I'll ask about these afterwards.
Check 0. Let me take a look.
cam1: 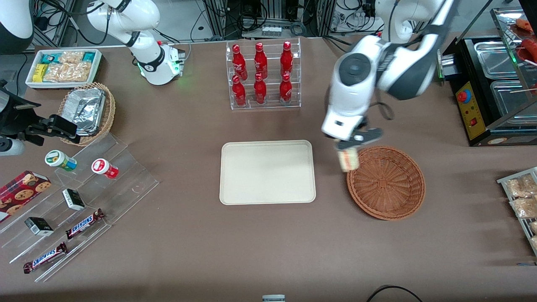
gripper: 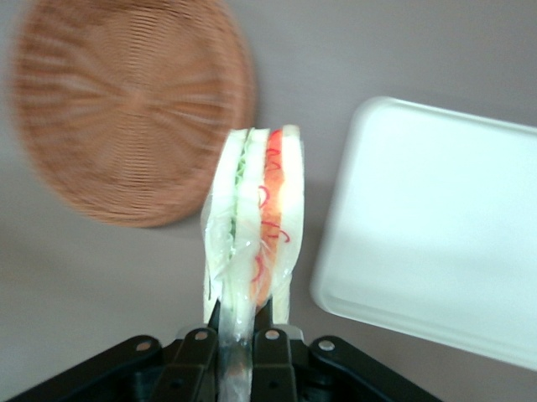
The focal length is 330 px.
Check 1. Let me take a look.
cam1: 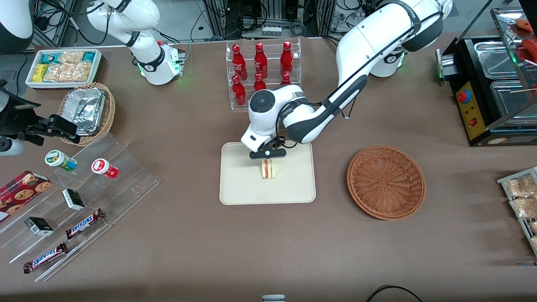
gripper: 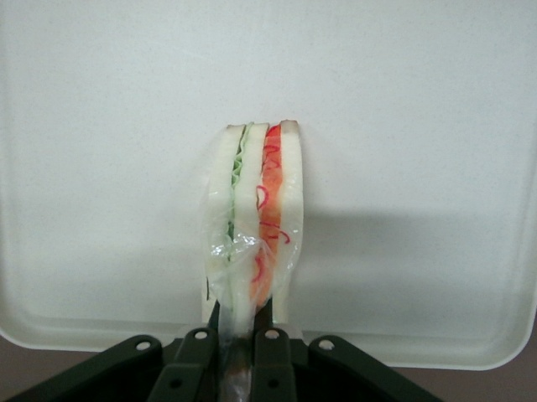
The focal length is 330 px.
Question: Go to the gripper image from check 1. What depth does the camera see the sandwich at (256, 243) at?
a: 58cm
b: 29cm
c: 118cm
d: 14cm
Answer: d: 14cm

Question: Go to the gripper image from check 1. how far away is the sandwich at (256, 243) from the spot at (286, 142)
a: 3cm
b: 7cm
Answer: b: 7cm

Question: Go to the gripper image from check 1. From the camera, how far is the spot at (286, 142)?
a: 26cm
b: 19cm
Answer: b: 19cm

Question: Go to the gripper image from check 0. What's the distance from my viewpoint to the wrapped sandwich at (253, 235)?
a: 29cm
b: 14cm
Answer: b: 14cm

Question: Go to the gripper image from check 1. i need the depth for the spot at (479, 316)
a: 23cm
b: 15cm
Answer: a: 23cm

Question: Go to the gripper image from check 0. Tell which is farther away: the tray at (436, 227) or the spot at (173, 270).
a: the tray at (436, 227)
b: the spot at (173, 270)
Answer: b: the spot at (173, 270)

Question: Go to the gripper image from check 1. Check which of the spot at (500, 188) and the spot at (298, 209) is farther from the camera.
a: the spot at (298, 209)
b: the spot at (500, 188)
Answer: b: the spot at (500, 188)

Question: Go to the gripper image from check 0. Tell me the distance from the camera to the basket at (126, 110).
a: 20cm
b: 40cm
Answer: b: 40cm

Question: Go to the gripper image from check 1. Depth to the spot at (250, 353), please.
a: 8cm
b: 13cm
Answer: b: 13cm

